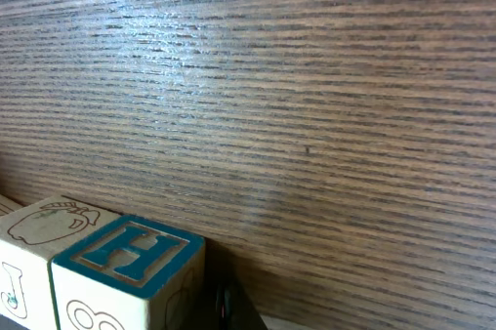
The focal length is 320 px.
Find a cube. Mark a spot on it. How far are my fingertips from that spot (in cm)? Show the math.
Where the fingertips would meet: pixel (222, 291), depth ≈ 9.5 cm
Cube: pixel (127, 273), depth ≈ 7.6 cm
Ahead = object depth - fingertip depth = 7.6 - 9.5 = -1.9 cm
Right of the fingertips ≈ -2.3 cm
Down from the fingertips ≈ -1.1 cm
Total distance = sqrt(ahead^2 + right^2 + down^2) = sqrt((-1.9)^2 + (-2.3)^2 + (-1.1)^2) = 3.2 cm
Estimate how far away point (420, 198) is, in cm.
6.8
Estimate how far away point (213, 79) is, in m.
0.078
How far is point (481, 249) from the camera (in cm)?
6.7
